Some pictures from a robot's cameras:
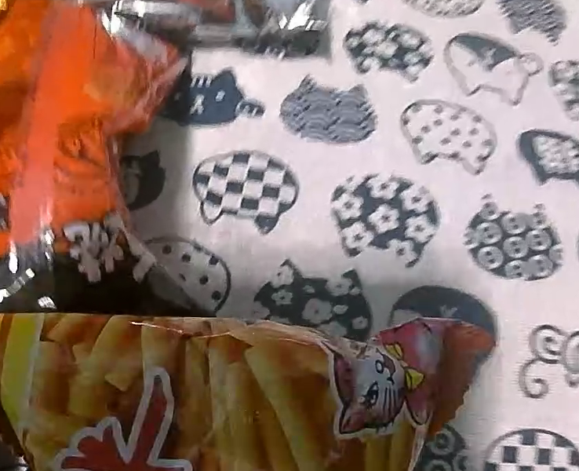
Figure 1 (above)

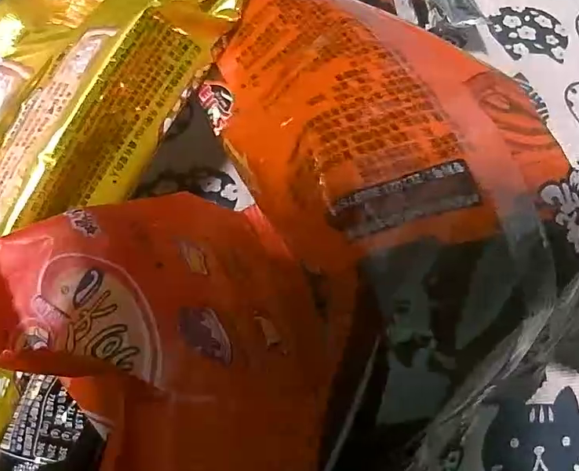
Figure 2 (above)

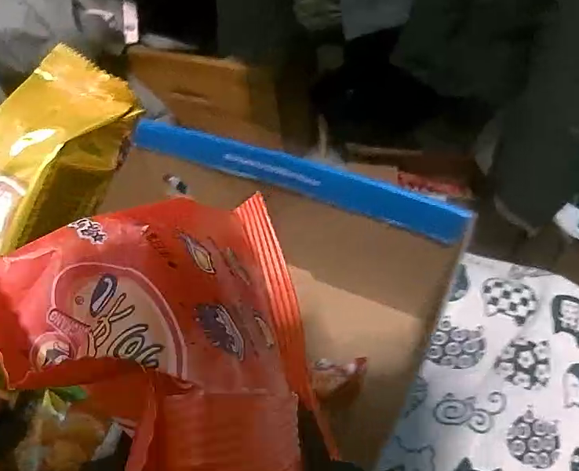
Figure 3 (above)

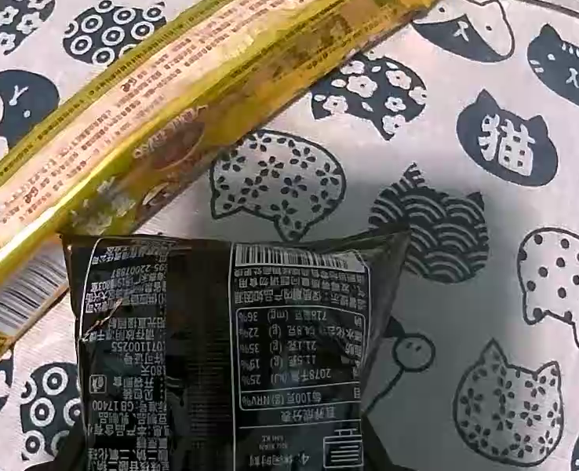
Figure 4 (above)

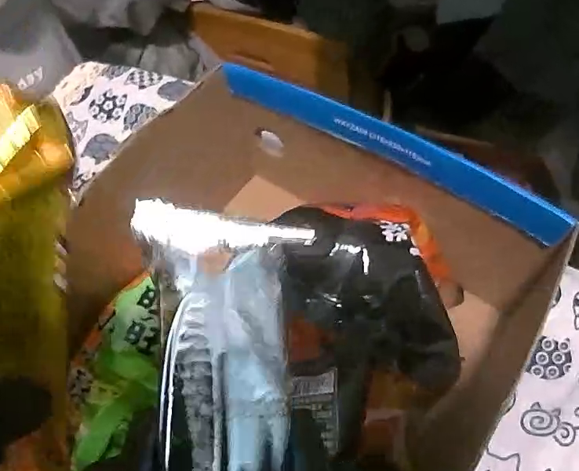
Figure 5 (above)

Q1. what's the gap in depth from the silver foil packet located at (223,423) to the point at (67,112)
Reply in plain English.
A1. 0.358 metres.

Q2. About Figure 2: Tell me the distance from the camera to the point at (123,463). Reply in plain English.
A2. It's 0.076 metres away.

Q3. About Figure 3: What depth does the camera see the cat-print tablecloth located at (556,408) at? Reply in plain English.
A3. It's about 0.256 metres away.

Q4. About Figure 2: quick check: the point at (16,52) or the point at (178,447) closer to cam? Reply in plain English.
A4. Going with the point at (178,447).

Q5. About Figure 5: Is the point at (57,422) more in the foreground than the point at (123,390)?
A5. yes

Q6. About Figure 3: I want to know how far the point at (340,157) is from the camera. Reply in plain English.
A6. About 0.846 metres.

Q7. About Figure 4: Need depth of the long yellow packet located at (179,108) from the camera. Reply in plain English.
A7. I'd estimate 0.123 metres.

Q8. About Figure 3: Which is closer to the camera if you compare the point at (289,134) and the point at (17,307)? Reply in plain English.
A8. Going with the point at (17,307).

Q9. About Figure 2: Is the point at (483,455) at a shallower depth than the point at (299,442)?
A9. no

